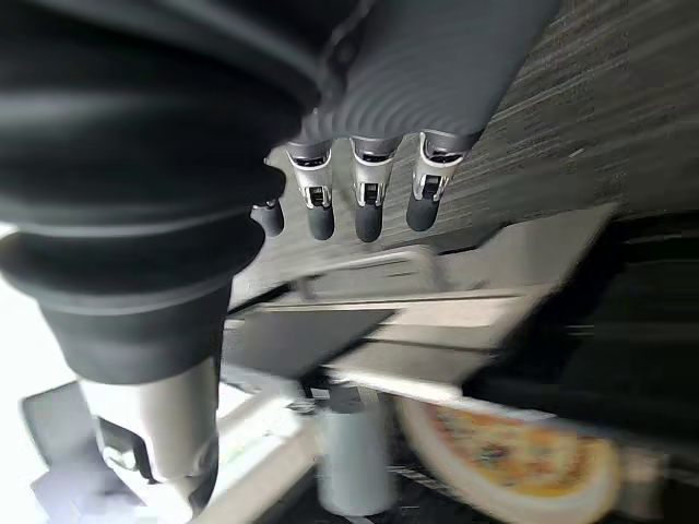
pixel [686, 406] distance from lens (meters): 0.09
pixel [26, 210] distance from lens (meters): 0.04
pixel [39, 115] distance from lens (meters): 0.04
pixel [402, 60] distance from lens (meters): 0.07
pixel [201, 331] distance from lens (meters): 0.07
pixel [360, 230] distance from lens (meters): 0.20
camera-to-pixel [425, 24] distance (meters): 0.06
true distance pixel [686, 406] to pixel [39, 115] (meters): 0.15
